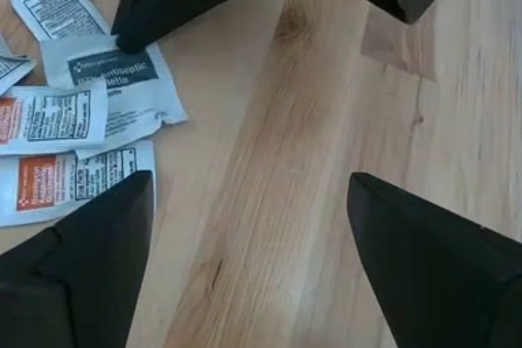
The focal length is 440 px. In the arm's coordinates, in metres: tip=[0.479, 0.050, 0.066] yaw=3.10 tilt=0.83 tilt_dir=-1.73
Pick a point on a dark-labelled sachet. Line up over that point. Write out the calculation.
Dark-labelled sachet: pixel (114, 78)
Going straight down, the gripper lands at: (213, 242)
Offset right in the image ≈ -0.045 m
Offset up in the image ≈ 0.068 m
Image right, in the arm's axes = (cos(yaw), sin(yaw)) = (cos(3.10), sin(3.10)) = (-0.999, 0.042)
Image up, in the arm's axes = (-sin(yaw), cos(yaw)) = (-0.042, -0.999)
Move = offset right × image right + offset up × image up = -0.045 × (-0.999, 0.042) + 0.068 × (-0.042, -0.999) = (0.042, -0.070) m
Target = tip + move = (0.479, 0.050) + (0.042, -0.070) = (0.521, -0.020) m
Distance to move = √(0.042² + (-0.070)²) = 0.082 m
Lined up before moving (within 0.02 m)? 0.082 ≥ 0.02, so no
